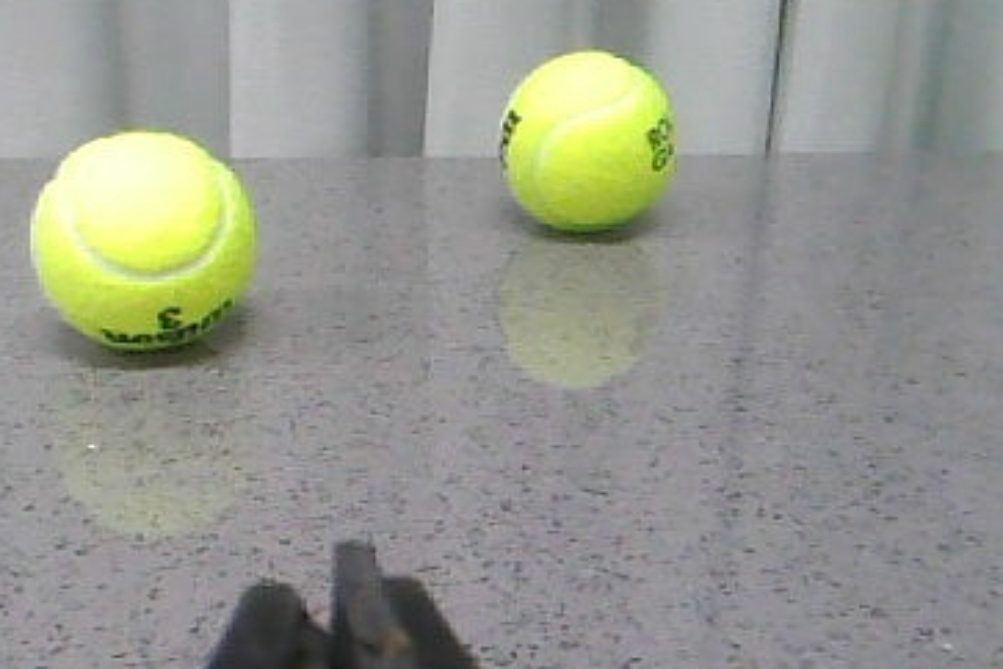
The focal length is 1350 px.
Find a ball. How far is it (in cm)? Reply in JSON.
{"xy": [142, 230], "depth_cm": 39.9}
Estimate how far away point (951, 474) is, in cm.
34.2
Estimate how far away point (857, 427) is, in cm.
37.0
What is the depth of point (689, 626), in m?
0.284
